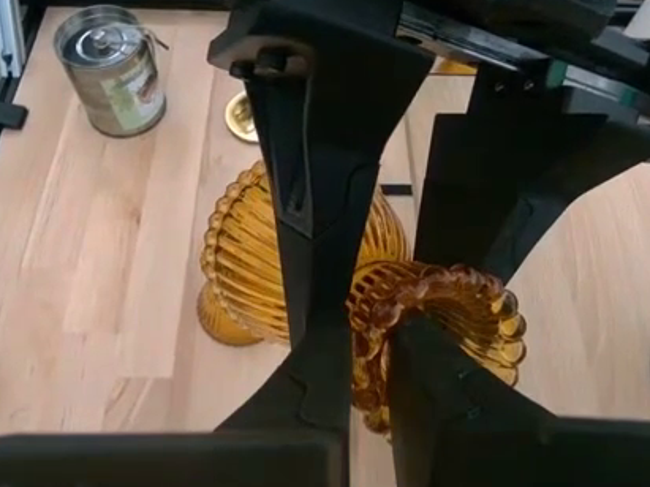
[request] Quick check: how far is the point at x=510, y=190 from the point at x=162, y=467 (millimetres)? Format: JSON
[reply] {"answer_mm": 106}
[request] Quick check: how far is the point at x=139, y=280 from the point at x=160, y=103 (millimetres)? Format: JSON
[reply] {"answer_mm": 179}
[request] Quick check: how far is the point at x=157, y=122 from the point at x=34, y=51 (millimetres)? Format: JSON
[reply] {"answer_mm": 176}
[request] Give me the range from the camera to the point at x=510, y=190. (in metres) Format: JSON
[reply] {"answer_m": 0.121}
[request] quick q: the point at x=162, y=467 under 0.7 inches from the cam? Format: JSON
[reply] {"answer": false}
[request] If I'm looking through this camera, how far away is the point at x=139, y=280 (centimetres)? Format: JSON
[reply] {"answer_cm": 42.4}
